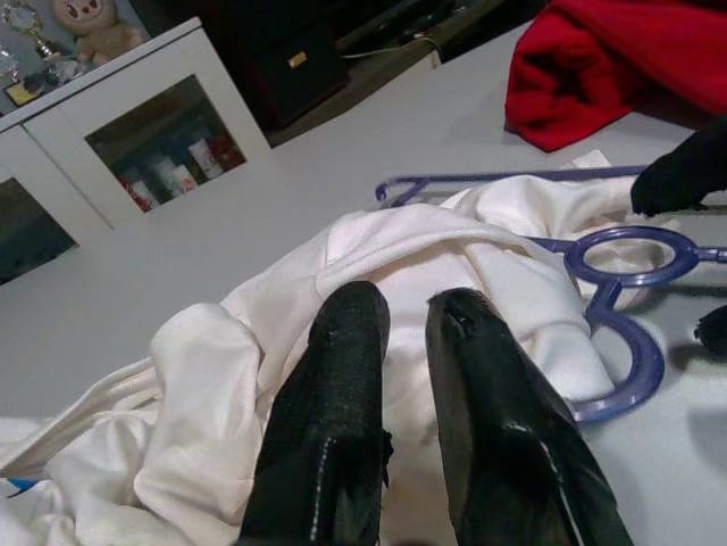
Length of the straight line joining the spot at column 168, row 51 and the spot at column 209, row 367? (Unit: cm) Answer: 93.8
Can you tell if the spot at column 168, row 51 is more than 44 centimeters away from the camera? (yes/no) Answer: Yes
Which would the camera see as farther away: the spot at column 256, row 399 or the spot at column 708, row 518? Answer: spot at column 256, row 399
